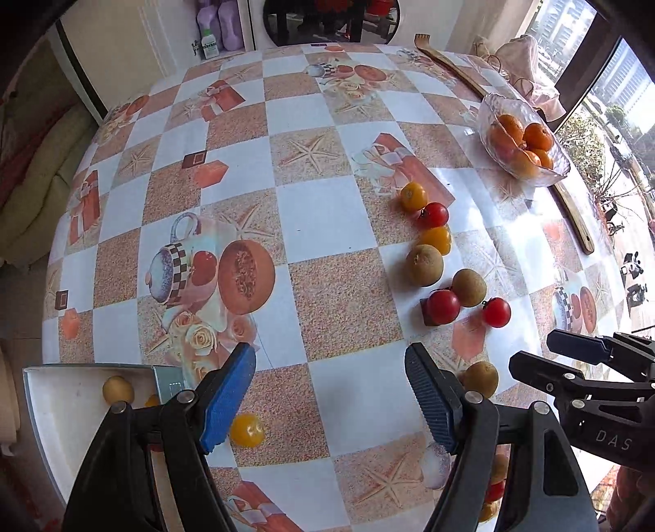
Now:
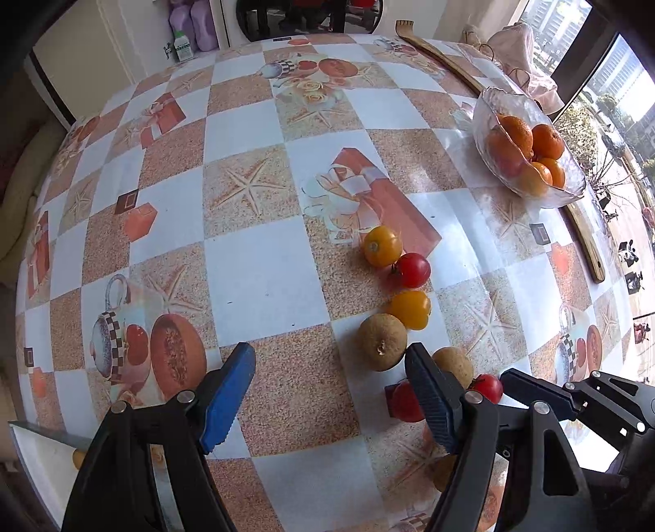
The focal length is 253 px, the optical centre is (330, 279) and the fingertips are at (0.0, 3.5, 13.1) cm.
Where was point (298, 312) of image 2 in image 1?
[352, 239]
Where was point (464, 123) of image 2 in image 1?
[471, 122]
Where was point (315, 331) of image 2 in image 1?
[367, 253]
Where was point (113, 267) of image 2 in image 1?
[181, 208]
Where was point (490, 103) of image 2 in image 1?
[492, 106]
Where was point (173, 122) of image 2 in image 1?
[232, 103]
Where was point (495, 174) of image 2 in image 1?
[495, 159]
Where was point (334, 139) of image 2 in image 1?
[373, 126]
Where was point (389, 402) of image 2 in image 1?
[424, 312]
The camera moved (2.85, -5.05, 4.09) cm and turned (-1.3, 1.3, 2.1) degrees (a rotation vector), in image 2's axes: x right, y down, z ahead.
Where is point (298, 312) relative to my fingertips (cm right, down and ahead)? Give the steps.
Same point in image 1: (352, 239)
Lens distortion: small
With the camera's turn undone = (352, 239) rotated by (1.3, -1.3, -2.1) degrees = (345, 232)
Shift in y = 232 - 312 = -80 px
Pixels from centre = 232 - 279 = -47 px
Depth = (focal length * move down - pixels from centre * move ahead) / shift = (253 * (-5.05) - (-47) * 4.09) / (-80) = (-1277.65 - (-192.23)) / (-80) = -1085.42 / (-80) = 13.6 cm
Right of the camera = (x - centre x) * depth / focal length = (298 - 330) * 13.6 / 253 = -1.7 cm
Down from the camera = (y - centre y) * depth / focal length = (312 - 279) * 13.6 / 253 = 1.8 cm
Offset = (right, down, depth) - fingertips = (-1.7, 1.8, 13.6) - (0.0, 3.5, 13.1) = (-1.7, -1.7, 0.5) cm
Between the fingers? maybe
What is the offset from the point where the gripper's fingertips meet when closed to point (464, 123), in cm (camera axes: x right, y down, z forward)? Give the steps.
Same point in image 1: (471, 122)
Lens distortion: too large to triangulate
Depth by eye ~ 18.8 cm
Right of the camera ~ 13.3 cm
Down from the camera ~ -15.3 cm
Offset = (right, down, depth) - fingertips = (13.3, -15.3, 18.8) - (0.0, 3.5, 13.1) = (13.3, -18.8, 5.7) cm
Between the fingers? no
